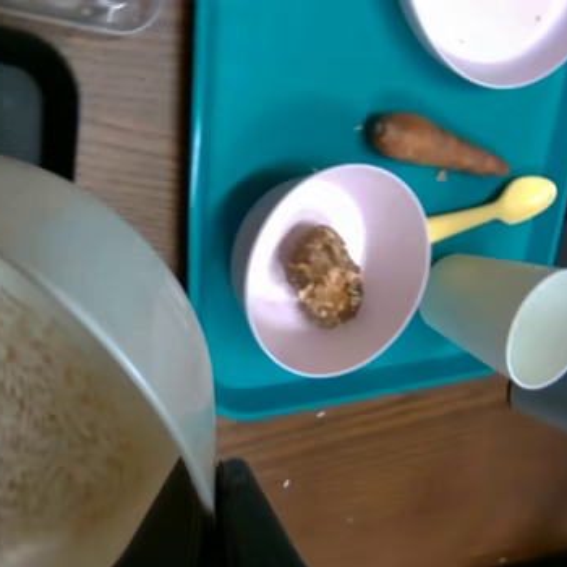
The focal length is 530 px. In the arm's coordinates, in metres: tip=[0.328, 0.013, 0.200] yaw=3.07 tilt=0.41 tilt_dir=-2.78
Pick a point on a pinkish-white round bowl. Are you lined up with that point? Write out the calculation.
Pinkish-white round bowl: at (352, 196)
Where the gripper would land: (67, 255)
Error right in the image ≈ 0.157 m
Error up in the image ≈ 0.029 m
Image right, in the arm's axes = (cos(yaw), sin(yaw)) = (cos(3.07), sin(3.07)) = (-0.997, 0.072)
Image up, in the arm's axes = (-sin(yaw), cos(yaw)) = (-0.072, -0.997)
Move = error right · image right + error up · image up = 0.157 · (-0.997, 0.072) + 0.029 · (-0.072, -0.997) = (-0.159, -0.018) m
Target = tip + move = (0.328, 0.013) + (-0.159, -0.018) = (0.169, -0.005) m
Length of the move = √((-0.159)² + (-0.018)²) = 0.160 m
Lined up (within 0.02 m)? 0.160 ≥ 0.02, so no
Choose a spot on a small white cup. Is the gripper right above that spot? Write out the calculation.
Small white cup: at (511, 308)
Where the gripper would land: (67, 255)
Error right in the image ≈ 0.235 m
Error up in the image ≈ -0.031 m
Image right, in the arm's axes = (cos(yaw), sin(yaw)) = (cos(3.07), sin(3.07)) = (-0.997, 0.072)
Image up, in the arm's axes = (-sin(yaw), cos(yaw)) = (-0.072, -0.997)
Move = error right · image right + error up · image up = 0.235 · (-0.997, 0.072) + (-0.031) · (-0.072, -0.997) = (-0.232, 0.048) m
Target = tip + move = (0.328, 0.013) + (-0.232, 0.048) = (0.096, 0.061) m
Length of the move = √((-0.232)² + 0.048²) = 0.237 m
Lined up (within 0.02 m)? 0.237 ≥ 0.02, so no
